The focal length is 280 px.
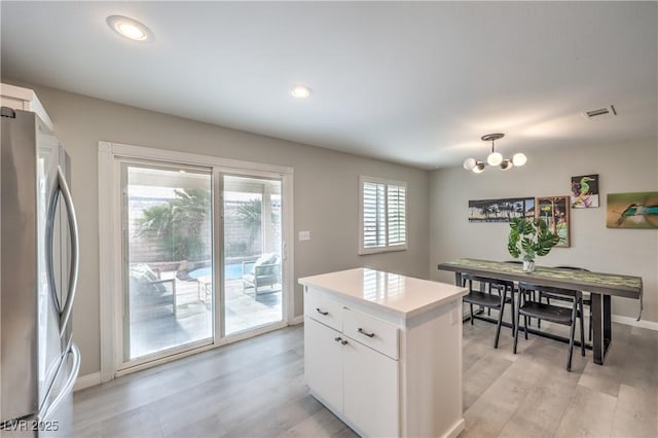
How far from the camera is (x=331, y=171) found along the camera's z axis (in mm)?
4168

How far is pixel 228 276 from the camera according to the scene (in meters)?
3.18

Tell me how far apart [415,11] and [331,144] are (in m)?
2.52

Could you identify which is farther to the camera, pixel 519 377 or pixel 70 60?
pixel 519 377

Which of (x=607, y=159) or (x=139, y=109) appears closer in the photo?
(x=139, y=109)

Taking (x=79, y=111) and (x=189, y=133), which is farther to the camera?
(x=189, y=133)

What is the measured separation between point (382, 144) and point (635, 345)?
3.68 metres

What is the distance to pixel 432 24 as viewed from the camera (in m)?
1.48

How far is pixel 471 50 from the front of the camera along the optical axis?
5.61ft

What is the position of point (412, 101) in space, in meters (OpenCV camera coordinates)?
(0.74, -1.04, 2.46)

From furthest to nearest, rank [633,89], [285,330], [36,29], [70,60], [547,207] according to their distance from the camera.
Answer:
[547,207] > [285,330] > [633,89] > [70,60] > [36,29]

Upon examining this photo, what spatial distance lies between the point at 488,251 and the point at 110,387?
5.53m

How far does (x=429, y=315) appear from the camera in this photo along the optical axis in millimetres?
1602

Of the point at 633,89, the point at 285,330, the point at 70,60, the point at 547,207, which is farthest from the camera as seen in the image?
the point at 547,207

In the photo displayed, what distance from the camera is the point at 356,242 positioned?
4.50 meters

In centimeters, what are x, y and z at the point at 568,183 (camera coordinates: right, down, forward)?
(359, -53, 416)

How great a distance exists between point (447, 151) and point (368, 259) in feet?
6.97

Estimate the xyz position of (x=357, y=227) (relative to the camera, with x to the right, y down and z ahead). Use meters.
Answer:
(0.46, 0.14, 4.52)

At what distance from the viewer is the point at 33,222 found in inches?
41.5

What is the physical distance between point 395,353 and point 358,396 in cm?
49

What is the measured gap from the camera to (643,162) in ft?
11.8

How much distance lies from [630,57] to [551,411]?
2444mm

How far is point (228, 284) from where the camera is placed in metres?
3.19
